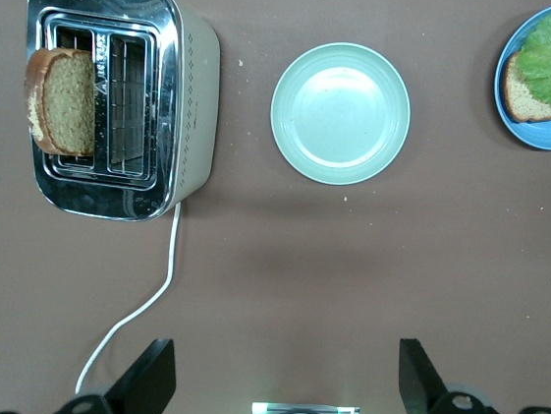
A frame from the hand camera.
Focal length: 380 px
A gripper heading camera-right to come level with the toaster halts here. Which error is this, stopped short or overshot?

overshot

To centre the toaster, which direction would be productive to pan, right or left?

left

